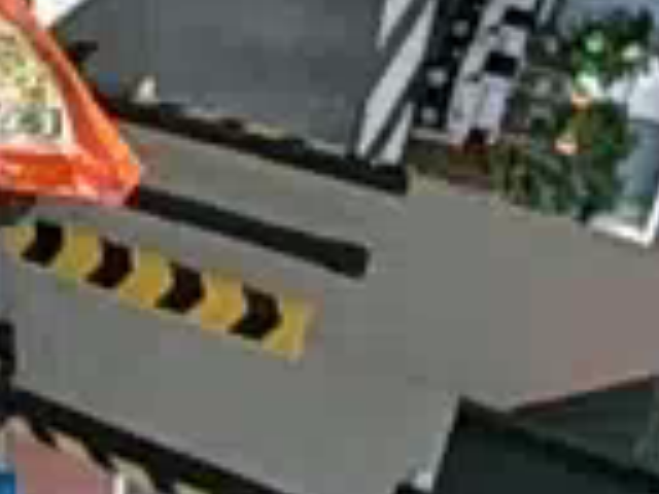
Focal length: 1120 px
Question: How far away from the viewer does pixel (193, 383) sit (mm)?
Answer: roughly 2801 millimetres

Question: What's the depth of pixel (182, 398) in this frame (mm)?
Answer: roughly 2832 millimetres

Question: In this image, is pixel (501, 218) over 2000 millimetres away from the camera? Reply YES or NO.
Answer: YES

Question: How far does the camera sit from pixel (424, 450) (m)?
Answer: roughly 2.673 metres

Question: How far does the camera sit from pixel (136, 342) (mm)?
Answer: roughly 2797 millimetres

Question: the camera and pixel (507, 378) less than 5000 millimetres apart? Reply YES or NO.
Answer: YES

